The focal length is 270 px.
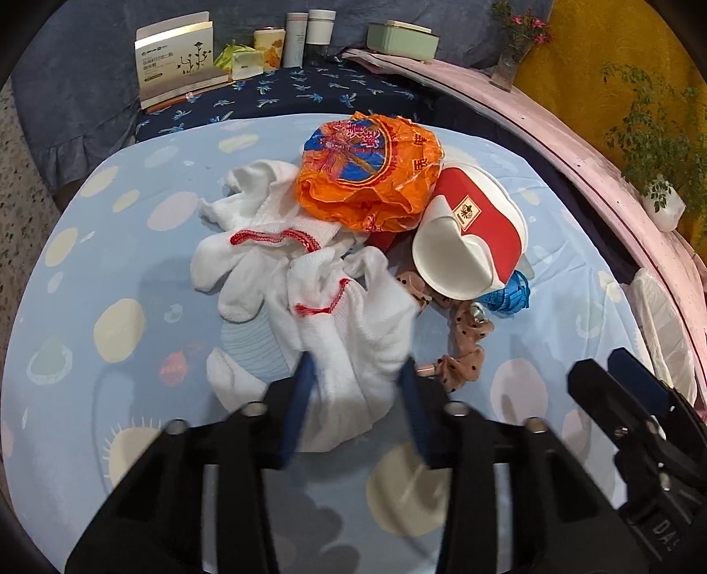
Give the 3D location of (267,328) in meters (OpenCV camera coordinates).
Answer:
(-0.046, 0.022, 0.138)

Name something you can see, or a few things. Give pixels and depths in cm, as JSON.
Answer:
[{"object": "blue emblem", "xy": [367, 172], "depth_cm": 16.2}, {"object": "red-stitched cuff", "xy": [322, 308], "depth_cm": 12.0}, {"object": "peach polka-dot fabric scrunchie", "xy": [469, 336], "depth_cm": 14.0}, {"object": "bundled blue measuring tape", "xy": [513, 292], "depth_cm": 15.2}]

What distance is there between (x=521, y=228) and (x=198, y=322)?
218 mm

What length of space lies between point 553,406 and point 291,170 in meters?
0.220

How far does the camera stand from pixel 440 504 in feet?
0.321

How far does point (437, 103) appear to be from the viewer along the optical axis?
1.981ft

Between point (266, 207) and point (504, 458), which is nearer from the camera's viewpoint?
point (504, 458)

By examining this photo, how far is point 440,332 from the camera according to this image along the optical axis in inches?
5.96

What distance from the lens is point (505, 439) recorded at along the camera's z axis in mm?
65

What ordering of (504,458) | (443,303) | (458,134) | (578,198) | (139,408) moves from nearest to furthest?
(504,458) < (139,408) < (443,303) < (458,134) < (578,198)

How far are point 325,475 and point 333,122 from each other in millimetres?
218

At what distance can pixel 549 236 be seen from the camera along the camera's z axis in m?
0.233

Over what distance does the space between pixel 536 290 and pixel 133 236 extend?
330 millimetres

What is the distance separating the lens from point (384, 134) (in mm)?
167

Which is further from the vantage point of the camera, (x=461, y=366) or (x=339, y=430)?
(x=461, y=366)

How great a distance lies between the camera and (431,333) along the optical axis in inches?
5.91

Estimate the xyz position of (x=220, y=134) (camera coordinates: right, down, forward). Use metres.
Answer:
(-0.161, -0.183, 0.261)

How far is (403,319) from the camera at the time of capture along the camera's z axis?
0.370 ft
